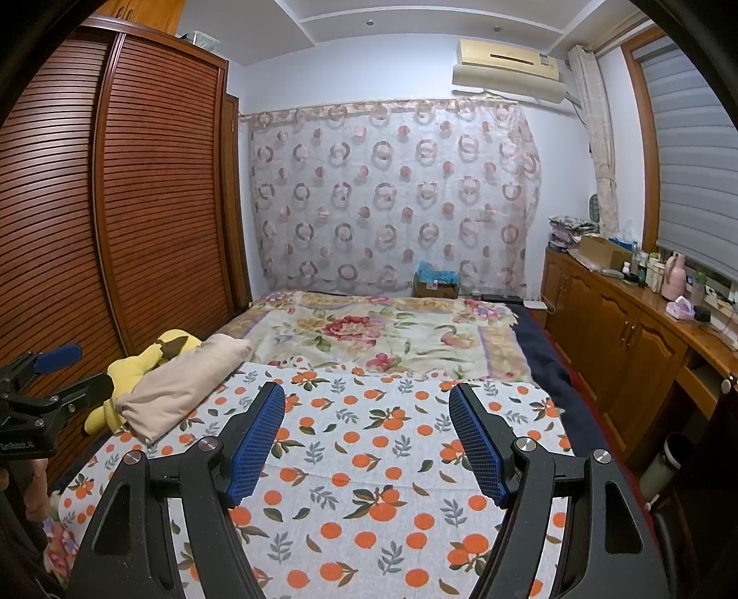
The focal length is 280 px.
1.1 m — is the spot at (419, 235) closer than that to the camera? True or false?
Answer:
False.
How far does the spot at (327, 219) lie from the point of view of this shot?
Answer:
About 2.13 m.
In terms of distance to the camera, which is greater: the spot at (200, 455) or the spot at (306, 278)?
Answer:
The spot at (306, 278).
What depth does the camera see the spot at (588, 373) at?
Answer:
About 1.28 m.
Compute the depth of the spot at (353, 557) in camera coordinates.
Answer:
About 0.22 m.
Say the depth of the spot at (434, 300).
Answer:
About 1.55 m.
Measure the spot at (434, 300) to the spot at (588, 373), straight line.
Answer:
About 1.06 m.
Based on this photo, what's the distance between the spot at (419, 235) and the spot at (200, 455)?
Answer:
About 2.15 m.
